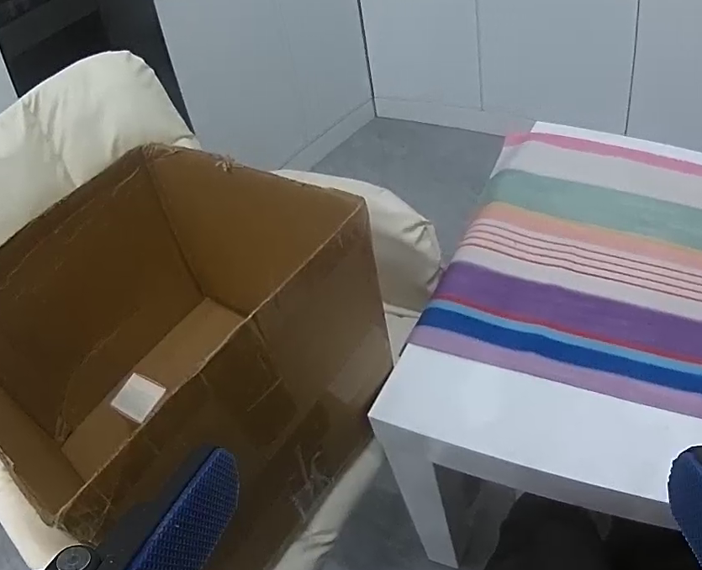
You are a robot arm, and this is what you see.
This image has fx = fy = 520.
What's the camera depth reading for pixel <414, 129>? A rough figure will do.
Around 1.7 metres.
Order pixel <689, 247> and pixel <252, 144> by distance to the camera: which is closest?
Pixel <689, 247>.
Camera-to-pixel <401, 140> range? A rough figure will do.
Around 1.7 metres.
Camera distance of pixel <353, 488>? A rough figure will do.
Around 0.5 metres.
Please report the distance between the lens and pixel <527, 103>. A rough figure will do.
Around 1.5 metres.
